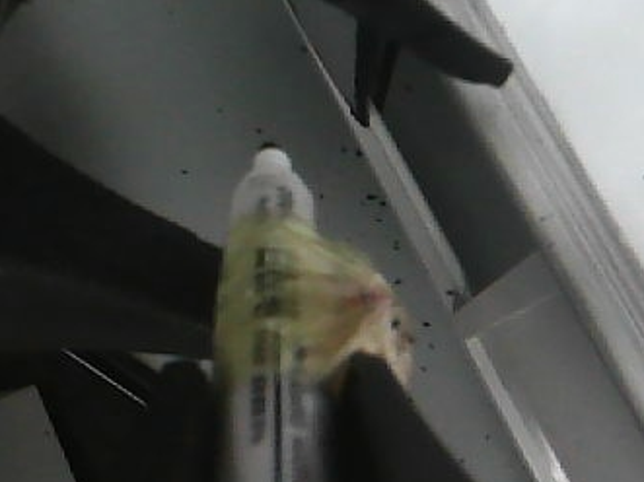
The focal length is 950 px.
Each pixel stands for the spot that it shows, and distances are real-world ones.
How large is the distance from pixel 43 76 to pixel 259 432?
1.153 metres

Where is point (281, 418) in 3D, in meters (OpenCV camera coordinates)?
(-0.004, 0.018, 0.099)

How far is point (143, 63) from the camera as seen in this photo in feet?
3.871

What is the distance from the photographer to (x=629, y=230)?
23.5 cm

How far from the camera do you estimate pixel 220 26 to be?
46.77 inches

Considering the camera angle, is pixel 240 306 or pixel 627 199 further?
pixel 627 199

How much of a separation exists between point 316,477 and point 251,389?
0.012 metres

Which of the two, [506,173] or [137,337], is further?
[506,173]

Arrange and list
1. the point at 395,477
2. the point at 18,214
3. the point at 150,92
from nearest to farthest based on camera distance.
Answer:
the point at 395,477 → the point at 18,214 → the point at 150,92

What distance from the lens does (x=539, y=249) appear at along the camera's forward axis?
248 mm

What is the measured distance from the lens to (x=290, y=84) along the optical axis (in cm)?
117.3

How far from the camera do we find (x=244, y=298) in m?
0.115

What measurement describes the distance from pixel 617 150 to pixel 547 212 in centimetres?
2.3

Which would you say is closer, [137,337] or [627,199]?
[137,337]

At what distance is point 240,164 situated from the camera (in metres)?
1.157

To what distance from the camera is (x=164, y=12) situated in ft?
3.911

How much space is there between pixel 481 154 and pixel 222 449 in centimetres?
17.5

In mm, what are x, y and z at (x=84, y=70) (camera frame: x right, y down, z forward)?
(-299, -214, 1177)

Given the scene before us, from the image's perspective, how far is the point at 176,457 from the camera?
3.56 inches

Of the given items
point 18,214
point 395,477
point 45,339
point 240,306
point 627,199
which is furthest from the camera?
point 627,199

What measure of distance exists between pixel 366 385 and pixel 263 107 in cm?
108.0

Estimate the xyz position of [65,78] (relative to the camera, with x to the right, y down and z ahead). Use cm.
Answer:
(-32.2, -20.4, 117.5)

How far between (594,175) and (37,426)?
0.755 m
